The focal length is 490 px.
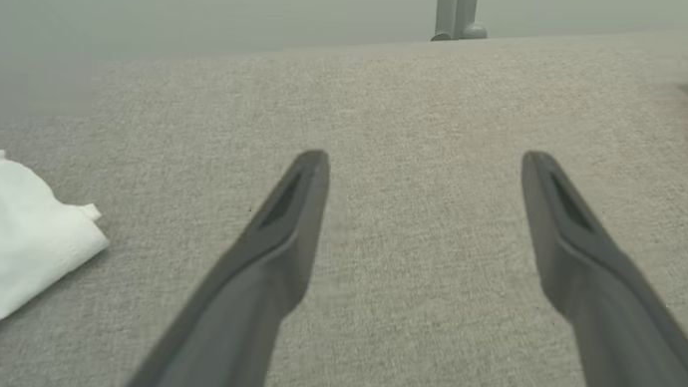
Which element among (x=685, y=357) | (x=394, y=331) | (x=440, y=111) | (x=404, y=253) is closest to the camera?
(x=685, y=357)

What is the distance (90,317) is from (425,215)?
0.459 ft

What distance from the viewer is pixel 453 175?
0.814 ft

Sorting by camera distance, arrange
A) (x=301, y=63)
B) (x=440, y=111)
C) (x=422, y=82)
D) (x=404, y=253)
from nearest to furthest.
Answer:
(x=404, y=253)
(x=440, y=111)
(x=422, y=82)
(x=301, y=63)

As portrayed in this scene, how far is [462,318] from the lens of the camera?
0.188m

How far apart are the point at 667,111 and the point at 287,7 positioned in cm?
51.6

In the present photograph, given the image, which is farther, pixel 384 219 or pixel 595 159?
pixel 595 159

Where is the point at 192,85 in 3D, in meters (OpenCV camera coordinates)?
(-0.102, -0.074, 0.340)

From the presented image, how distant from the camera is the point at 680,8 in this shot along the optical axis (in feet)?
2.398

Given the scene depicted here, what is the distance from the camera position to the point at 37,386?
182 mm

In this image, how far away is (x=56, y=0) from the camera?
626mm

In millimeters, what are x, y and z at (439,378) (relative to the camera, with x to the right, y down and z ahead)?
(33, 64, 173)

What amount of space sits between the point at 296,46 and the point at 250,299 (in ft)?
2.192

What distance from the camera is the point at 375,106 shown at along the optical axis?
303 millimetres

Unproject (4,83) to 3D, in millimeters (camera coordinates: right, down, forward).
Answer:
(-236, -78, 360)

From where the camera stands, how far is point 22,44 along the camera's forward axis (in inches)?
25.88

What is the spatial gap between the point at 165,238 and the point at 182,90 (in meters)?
0.143

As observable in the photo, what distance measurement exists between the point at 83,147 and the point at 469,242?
215mm

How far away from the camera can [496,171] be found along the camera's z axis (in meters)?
0.249

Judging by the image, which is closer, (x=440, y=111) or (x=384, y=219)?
(x=384, y=219)

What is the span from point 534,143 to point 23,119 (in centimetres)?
30.6

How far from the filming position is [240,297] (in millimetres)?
75

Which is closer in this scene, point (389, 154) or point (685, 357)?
point (685, 357)
